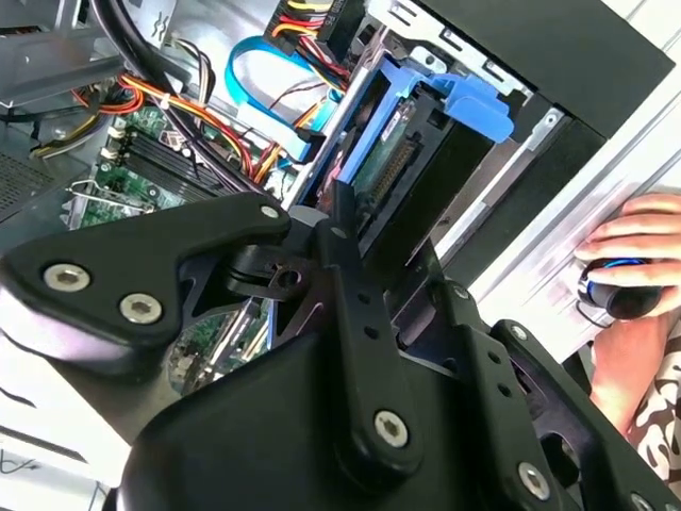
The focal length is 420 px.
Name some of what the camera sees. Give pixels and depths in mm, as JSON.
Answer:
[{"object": "disk", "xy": [399, 171], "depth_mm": 131}]

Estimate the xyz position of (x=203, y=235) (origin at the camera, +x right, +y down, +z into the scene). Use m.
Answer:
(-0.029, -0.004, 0.090)

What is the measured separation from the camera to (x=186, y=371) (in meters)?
0.45

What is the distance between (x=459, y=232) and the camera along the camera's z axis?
213 millimetres

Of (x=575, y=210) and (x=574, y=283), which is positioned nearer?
(x=575, y=210)

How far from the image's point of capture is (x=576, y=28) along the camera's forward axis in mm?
159

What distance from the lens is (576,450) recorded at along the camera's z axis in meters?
0.09

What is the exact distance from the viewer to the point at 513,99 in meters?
0.18

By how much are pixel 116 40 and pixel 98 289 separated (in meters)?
0.21

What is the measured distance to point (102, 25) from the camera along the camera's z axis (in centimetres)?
21.2

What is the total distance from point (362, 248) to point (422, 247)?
2.0 cm

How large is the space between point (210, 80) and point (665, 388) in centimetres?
62.7

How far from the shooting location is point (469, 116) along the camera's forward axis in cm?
11.6

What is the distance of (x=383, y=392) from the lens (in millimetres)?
70

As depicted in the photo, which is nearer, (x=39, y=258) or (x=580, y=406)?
(x=39, y=258)

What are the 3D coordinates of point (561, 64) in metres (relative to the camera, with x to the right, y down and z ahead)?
(0.088, -0.075, 0.166)

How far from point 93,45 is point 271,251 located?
0.25 metres

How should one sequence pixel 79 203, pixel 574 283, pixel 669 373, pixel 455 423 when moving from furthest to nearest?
pixel 669 373
pixel 574 283
pixel 79 203
pixel 455 423
